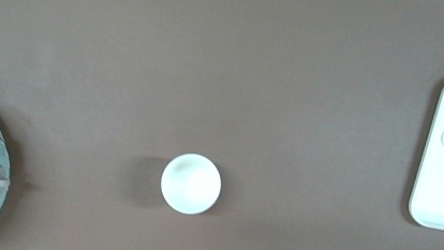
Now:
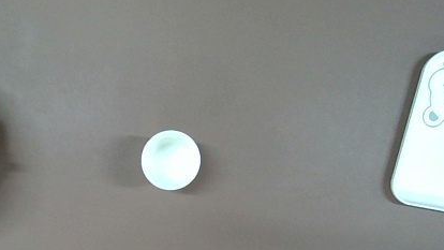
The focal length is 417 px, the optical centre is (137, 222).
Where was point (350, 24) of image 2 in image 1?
[369, 45]
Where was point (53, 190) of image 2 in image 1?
[69, 210]
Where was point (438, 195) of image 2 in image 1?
out of view
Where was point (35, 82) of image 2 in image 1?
[53, 102]
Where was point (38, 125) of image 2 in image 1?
[55, 145]
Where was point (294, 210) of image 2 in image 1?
[311, 231]
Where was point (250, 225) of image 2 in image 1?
[267, 246]
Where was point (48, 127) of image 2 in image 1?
[65, 147]
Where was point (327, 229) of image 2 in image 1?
[344, 249]
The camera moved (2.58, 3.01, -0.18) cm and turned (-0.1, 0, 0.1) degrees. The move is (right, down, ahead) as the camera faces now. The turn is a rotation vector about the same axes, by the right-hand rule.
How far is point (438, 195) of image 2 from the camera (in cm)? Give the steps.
Match in image 1: out of view, so can't triangulate
Depth ≈ 60.7 cm
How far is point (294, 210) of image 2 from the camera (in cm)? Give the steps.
Match in image 1: (311, 231)
Lens distortion: small
Corrected for the turn = (311, 231) rotated by (0.1, 0, -0.1) degrees = (311, 230)
Disparity in y = 230 - 210 = 20 px
Pixels from centre = 230 - 222 = 8 px
Depth = (focal length * move down - pixels from centre * move ahead) / disparity = (417 * 3.01 - 8 * (-0.18)) / 20 = (1255.17 - (-1.44)) / 20 = 1256.61 / 20 = 62.8 cm
